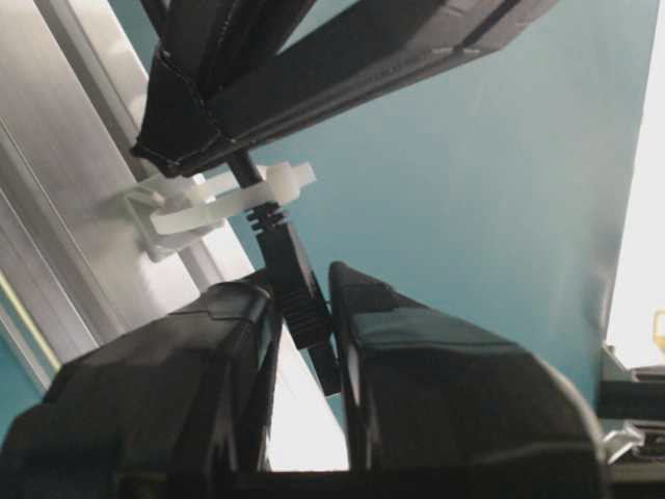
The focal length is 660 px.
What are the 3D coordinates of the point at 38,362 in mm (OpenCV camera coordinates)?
(-68, 28, 160)

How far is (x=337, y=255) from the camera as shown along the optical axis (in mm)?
241

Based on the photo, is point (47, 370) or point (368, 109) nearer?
point (47, 370)

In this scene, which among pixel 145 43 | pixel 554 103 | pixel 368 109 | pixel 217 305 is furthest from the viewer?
pixel 554 103

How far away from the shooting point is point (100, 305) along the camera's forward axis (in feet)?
0.528

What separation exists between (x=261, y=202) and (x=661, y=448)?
0.263m

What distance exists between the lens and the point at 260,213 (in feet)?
0.503

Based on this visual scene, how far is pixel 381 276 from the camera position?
0.832 ft

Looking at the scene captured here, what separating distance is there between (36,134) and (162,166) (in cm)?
3.5

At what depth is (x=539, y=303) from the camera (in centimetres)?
31.3

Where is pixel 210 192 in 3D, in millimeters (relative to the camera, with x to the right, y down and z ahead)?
(-25, -12, 150)

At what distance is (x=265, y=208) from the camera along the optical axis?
0.503 feet

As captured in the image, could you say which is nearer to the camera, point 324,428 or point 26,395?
point 26,395

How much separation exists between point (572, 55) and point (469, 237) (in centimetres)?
14.7

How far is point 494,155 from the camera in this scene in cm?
30.8

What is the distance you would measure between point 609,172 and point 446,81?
13.8 centimetres

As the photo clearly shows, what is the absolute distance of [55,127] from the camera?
0.524ft
